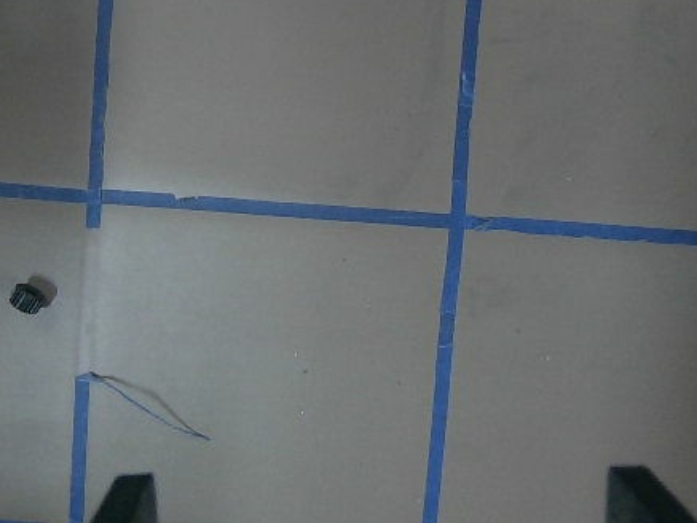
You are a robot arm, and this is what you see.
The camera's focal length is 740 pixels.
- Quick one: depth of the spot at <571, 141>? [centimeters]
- 48.8 cm or so.
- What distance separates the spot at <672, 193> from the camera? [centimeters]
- Close to 49.2 cm.
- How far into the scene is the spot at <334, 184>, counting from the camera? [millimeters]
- Around 493 mm.
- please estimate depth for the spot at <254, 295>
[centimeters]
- Estimated at 50.4 cm.
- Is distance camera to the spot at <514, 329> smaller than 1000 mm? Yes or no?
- yes
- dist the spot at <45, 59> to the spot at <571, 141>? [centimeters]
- I get 35.3 cm.
